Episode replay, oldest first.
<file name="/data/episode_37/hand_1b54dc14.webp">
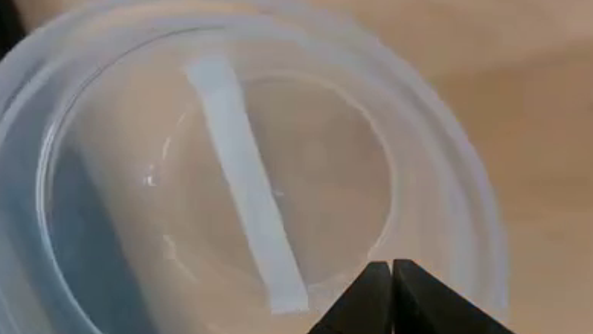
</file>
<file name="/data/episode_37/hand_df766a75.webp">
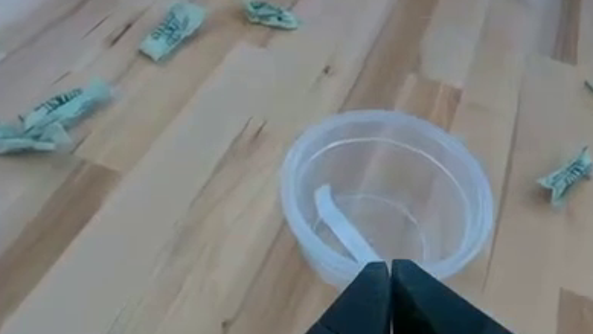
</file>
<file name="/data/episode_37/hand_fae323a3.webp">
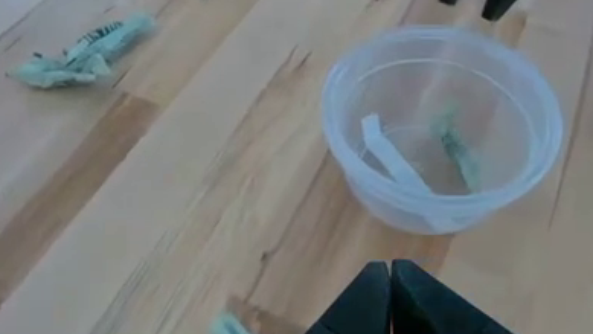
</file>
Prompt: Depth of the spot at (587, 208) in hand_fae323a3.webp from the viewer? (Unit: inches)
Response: Approximately 9.5 inches.

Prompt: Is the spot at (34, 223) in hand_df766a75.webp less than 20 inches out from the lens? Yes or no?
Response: yes

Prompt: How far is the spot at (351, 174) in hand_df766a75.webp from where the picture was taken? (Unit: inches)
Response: 11.7 inches.

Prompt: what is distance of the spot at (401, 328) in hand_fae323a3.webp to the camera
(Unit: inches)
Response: The camera is 3.4 inches from the spot at (401, 328) in hand_fae323a3.webp.

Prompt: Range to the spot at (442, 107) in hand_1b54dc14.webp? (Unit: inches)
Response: 5.2 inches from the camera.

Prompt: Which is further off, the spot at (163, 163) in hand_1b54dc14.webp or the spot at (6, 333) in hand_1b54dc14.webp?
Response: Probably the spot at (6, 333) in hand_1b54dc14.webp.

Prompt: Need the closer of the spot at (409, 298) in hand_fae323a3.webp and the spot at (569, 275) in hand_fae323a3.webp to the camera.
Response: The spot at (409, 298) in hand_fae323a3.webp is in front.

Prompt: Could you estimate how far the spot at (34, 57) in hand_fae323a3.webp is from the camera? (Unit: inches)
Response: Roughly 12.7 inches.

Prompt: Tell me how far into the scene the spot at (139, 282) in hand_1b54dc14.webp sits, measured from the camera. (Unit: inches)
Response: The depth is 7.1 inches.

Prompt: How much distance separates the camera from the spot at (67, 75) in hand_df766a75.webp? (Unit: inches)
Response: Roughly 14.2 inches.

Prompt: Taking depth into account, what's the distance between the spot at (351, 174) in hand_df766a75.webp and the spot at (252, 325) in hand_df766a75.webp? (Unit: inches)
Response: It's about 4.2 inches.

